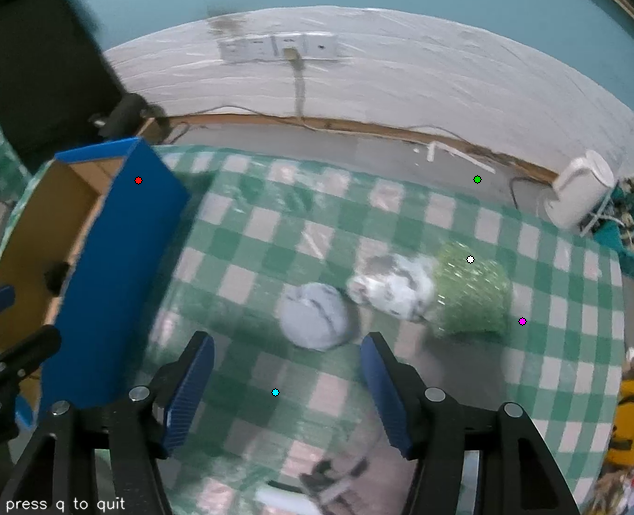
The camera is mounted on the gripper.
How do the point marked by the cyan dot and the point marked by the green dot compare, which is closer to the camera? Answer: point marked by the cyan dot
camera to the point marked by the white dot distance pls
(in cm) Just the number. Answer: 23.1
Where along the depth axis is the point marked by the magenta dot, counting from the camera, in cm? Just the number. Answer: 24.8
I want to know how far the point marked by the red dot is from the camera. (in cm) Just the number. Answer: 23.6
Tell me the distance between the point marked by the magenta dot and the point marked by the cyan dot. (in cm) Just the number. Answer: 26.7
